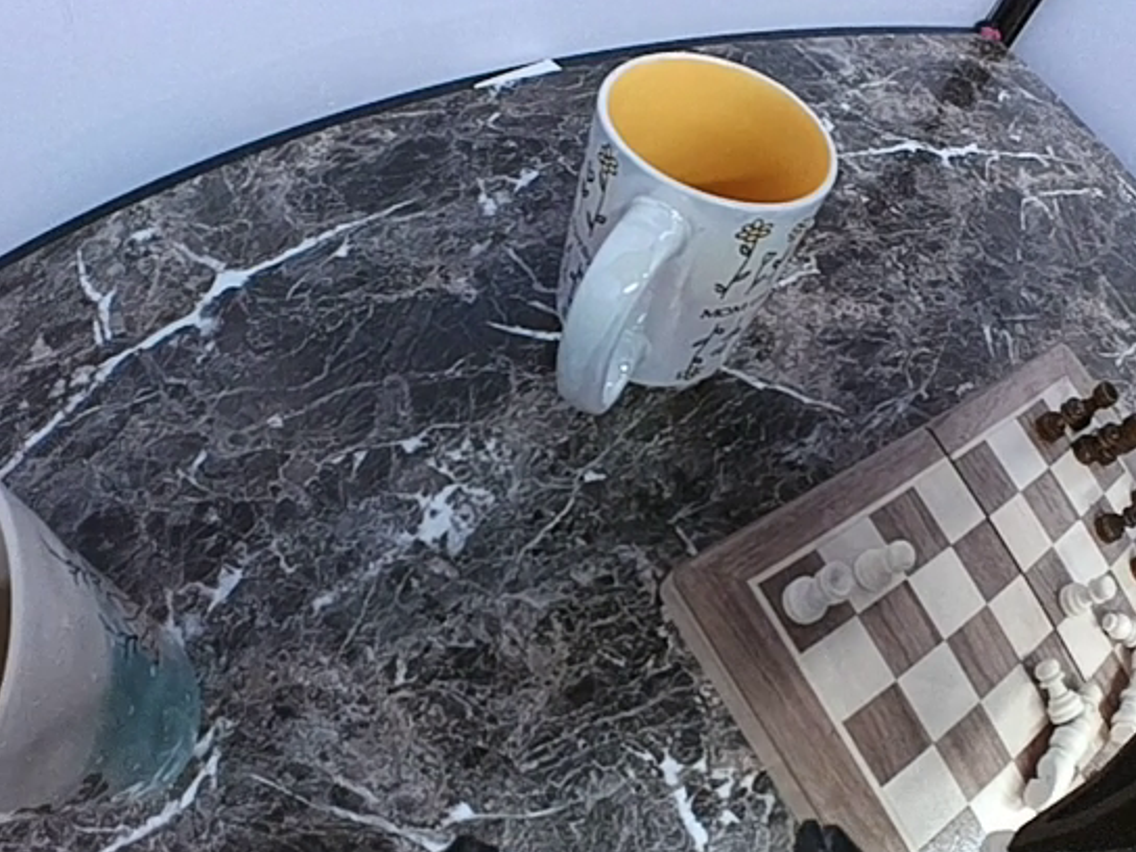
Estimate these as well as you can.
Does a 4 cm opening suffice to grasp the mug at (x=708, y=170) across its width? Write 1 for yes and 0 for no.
0
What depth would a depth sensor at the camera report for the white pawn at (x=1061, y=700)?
approximately 25.7 cm
